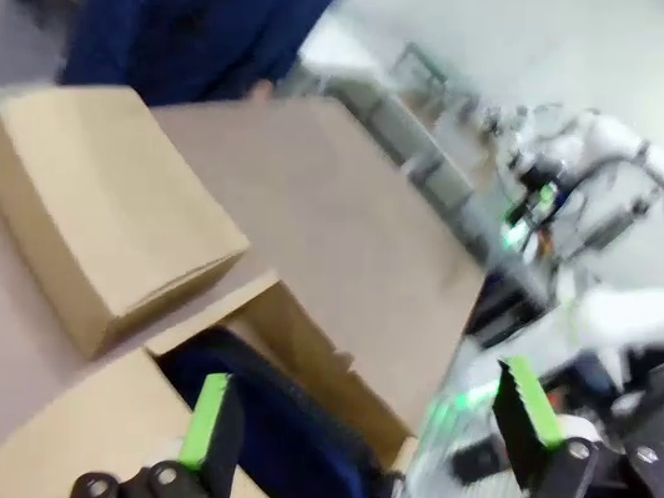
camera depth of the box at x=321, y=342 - 0.47 meters
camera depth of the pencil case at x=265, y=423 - 0.35 meters
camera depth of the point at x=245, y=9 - 0.62 meters
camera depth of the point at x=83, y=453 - 0.24 meters
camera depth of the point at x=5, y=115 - 0.32 meters
